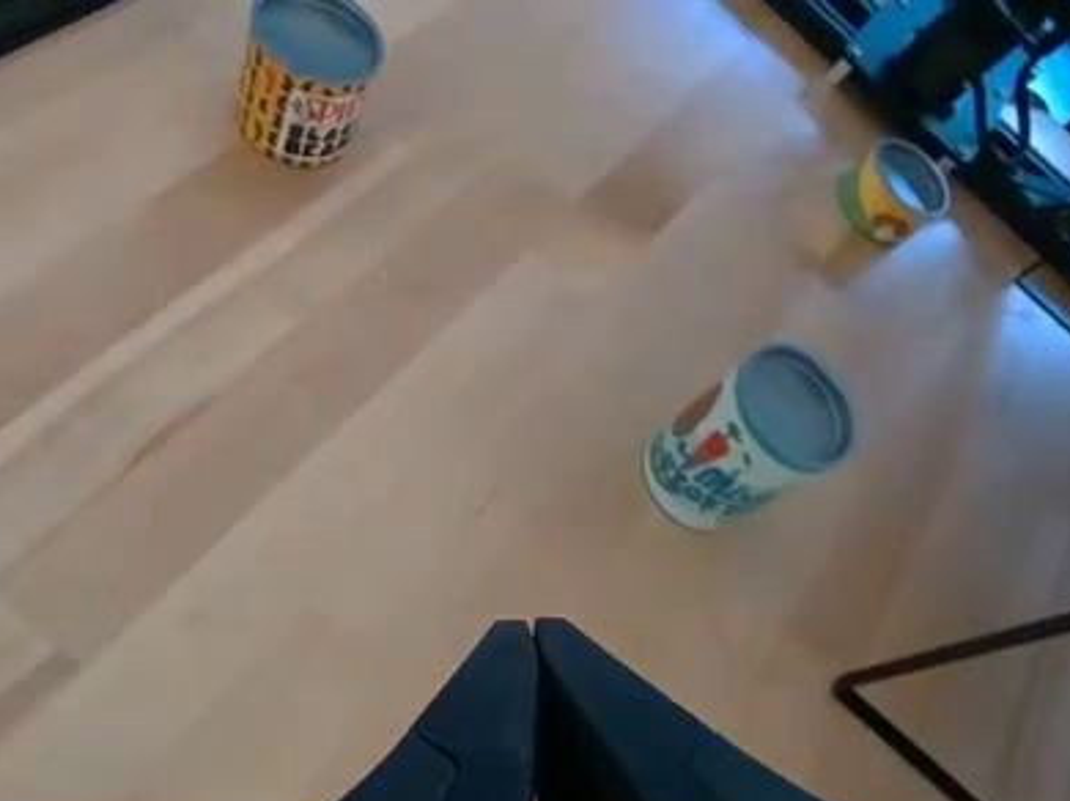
[request] Looking at this picture, how long is the small can at 755,437? No need to be exact.
[reply] Roughly 10 cm at its longest.
[request] I need the width of the small can at 755,437. No need to be exact.
[reply] 6 cm
[request] Using depth, how far is the small can at 755,437 from the yellow-green can at 311,67? No need to be exact.
[reply] It's about 27 cm.
